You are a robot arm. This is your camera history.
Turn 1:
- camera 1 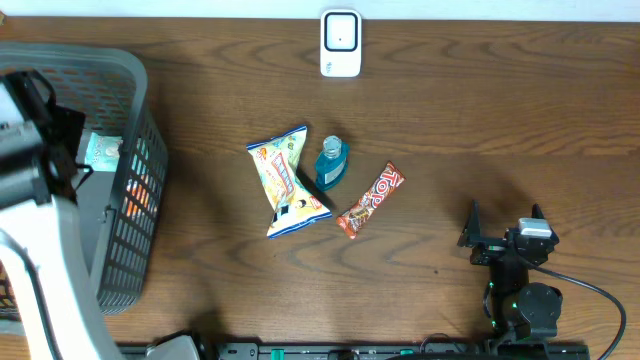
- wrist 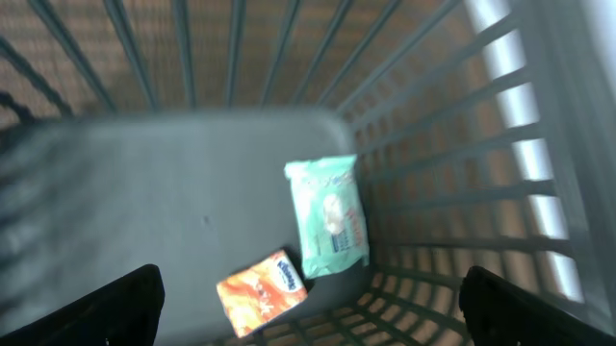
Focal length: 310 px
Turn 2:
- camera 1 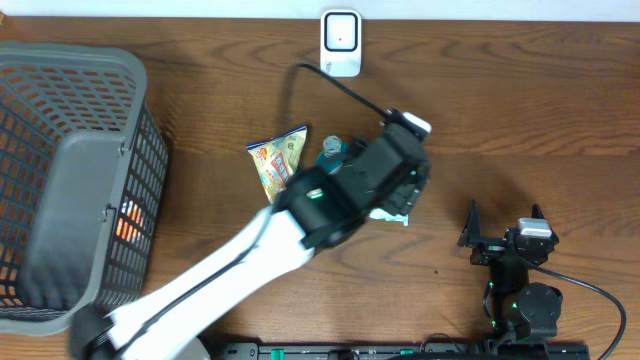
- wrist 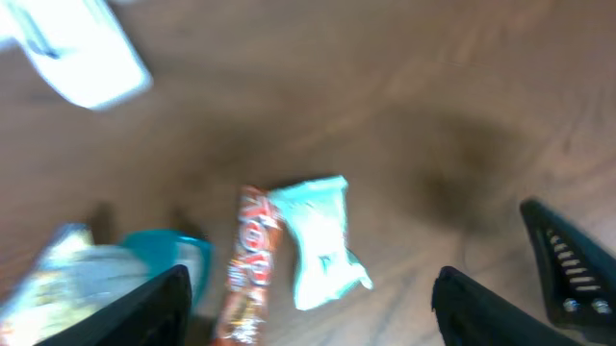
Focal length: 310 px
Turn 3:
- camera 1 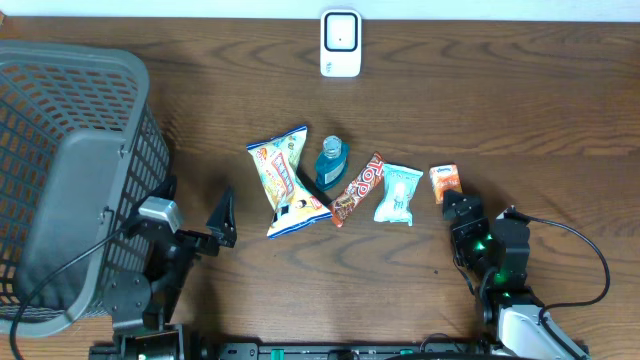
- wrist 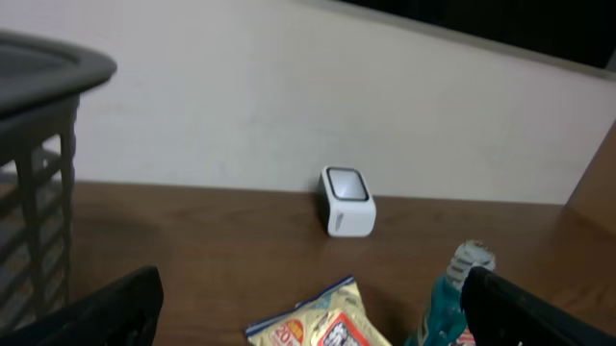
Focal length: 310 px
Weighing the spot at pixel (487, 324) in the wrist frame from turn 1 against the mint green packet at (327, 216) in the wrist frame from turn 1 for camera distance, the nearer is the spot at pixel (487, 324) in the wrist frame from turn 1.
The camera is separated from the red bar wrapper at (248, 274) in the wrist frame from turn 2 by 32 centimetres.
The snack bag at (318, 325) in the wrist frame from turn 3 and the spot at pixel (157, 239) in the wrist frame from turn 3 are 29 centimetres apart.
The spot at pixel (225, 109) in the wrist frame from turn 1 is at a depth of 34 centimetres.
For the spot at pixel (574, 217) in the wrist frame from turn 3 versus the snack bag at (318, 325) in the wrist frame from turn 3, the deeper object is the spot at pixel (574, 217) in the wrist frame from turn 3.
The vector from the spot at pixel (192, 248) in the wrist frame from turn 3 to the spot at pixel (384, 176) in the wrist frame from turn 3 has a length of 45 centimetres.
